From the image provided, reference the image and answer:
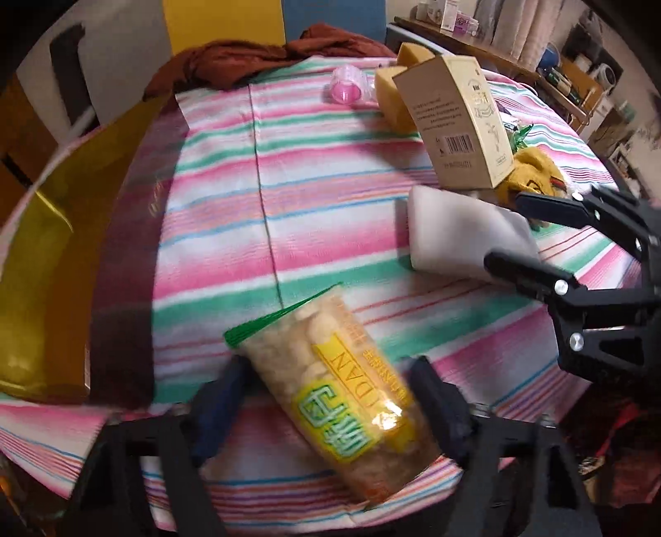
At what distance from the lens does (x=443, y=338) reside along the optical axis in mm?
128

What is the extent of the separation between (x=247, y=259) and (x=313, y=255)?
0.04 m

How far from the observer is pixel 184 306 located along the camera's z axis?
13.3 centimetres

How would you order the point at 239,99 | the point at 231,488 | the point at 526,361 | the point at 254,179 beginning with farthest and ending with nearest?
the point at 239,99 → the point at 254,179 → the point at 526,361 → the point at 231,488

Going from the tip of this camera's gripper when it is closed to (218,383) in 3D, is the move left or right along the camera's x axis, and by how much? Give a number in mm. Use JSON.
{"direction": "left", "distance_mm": 43}

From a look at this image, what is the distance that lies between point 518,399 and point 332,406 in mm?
118

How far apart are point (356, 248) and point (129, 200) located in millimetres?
145

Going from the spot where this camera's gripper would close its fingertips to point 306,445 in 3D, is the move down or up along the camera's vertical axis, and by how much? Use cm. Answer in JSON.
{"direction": "down", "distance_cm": 4.0}

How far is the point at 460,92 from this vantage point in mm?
105

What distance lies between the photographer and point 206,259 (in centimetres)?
14.4

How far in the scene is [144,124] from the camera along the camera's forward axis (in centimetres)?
13.2

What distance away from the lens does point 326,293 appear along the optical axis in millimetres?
113

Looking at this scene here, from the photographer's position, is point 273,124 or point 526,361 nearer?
point 526,361

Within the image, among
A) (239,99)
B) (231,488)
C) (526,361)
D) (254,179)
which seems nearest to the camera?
(231,488)

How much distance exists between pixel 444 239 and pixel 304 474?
5.70 inches

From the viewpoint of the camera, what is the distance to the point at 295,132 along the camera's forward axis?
0.654 feet

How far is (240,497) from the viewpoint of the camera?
3.63 inches

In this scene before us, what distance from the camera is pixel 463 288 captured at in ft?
0.46

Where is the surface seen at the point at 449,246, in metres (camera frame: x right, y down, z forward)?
(0.068, -0.024, 0.130)

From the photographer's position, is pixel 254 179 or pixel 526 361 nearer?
pixel 526 361

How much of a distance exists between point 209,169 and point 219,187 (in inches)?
1.15

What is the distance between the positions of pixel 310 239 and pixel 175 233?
9.7cm

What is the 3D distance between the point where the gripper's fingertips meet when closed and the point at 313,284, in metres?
0.04

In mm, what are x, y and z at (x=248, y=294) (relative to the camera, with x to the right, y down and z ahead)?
(-44, 3, 136)

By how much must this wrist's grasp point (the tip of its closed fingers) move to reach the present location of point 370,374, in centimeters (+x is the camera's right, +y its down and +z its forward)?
(1.7, 0.0, -3.2)

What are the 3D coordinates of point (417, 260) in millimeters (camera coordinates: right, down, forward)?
(50, -16, 136)
